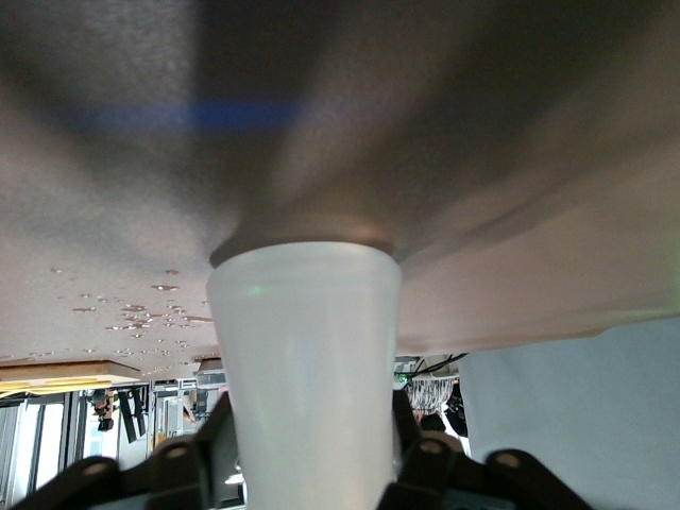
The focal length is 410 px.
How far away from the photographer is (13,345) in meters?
0.298

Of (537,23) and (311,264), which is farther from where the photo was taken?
(311,264)

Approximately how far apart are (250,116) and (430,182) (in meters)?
0.044

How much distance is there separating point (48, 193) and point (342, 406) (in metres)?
0.088

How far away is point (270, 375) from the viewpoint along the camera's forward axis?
119mm

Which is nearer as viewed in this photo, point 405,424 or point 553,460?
point 405,424

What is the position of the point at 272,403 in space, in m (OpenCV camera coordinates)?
(-0.020, 0.042, 0.118)

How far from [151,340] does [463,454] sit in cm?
29.8

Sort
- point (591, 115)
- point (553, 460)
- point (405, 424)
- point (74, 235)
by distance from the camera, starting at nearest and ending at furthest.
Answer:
point (591, 115) < point (74, 235) < point (405, 424) < point (553, 460)

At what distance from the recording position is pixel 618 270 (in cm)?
21.0

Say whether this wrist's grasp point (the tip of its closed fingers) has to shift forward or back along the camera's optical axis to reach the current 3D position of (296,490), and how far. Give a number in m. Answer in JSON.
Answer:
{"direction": "back", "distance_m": 0.050}

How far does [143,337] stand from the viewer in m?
0.313

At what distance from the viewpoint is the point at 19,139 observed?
0.063 m

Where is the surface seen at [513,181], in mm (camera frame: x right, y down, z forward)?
(39, -17, 93)

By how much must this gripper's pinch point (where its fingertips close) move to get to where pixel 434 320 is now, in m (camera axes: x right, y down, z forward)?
(0.092, -0.003, 0.203)

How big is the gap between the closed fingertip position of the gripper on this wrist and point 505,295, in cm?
15.2

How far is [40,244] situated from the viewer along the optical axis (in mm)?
108

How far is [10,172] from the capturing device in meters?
0.072

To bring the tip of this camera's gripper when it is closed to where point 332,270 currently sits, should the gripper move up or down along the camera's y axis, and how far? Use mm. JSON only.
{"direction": "up", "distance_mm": 56}

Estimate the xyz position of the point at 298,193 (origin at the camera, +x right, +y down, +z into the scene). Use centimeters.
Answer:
(-1.0, -1.4, 9.0)

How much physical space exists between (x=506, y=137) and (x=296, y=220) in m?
0.054

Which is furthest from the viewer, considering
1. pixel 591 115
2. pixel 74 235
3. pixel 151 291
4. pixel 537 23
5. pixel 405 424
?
pixel 151 291

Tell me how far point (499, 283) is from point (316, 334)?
5.28 inches

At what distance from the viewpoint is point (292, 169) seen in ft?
0.261

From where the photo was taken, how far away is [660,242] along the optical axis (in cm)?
16.0

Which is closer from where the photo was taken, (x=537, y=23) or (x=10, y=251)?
(x=537, y=23)
